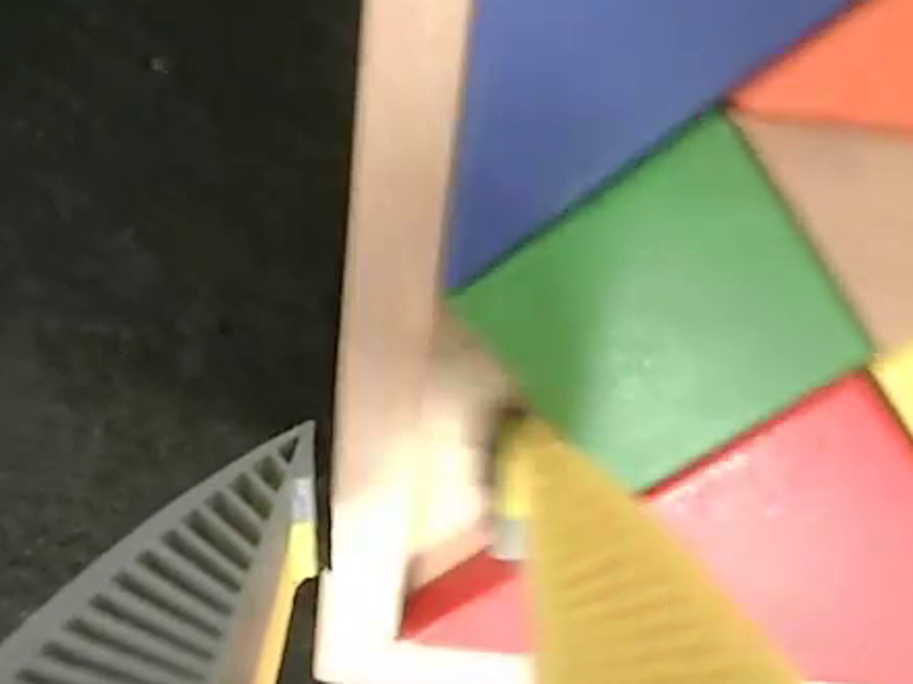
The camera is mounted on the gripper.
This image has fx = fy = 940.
Q: Rotating the image by a full turn, which half holds the green square, left or right?
A: right
Q: Which half, bottom or top, does the green square occupy after the frame is given a three-quarter turn clockwise?
A: top
